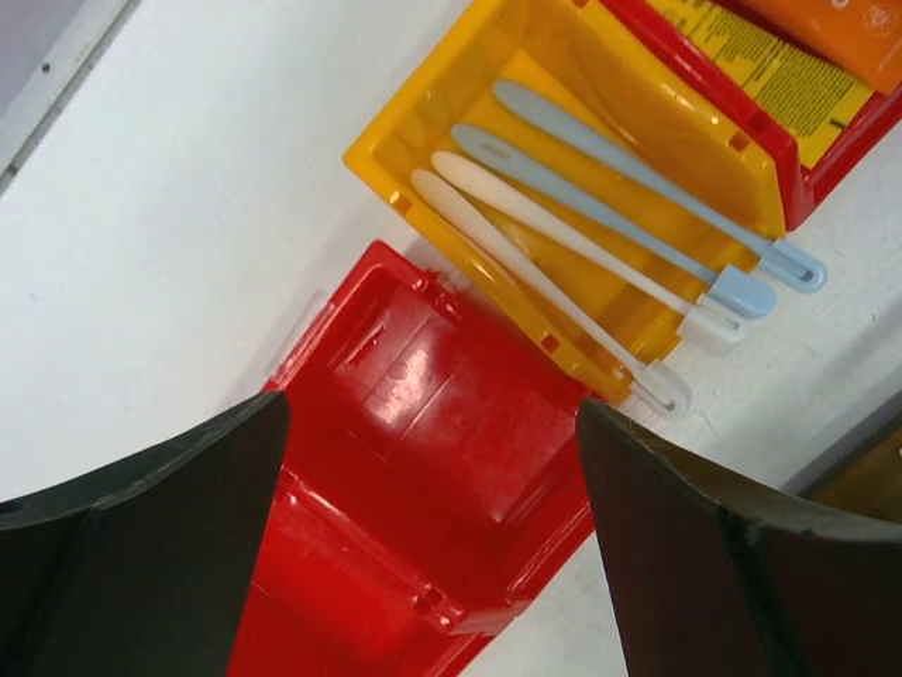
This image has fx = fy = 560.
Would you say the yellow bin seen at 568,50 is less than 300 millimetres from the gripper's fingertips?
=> Yep.
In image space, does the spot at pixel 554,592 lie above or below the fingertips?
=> Below.
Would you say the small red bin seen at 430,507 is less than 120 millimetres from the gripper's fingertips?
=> Nope.
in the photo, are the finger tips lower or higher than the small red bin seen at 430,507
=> Higher.
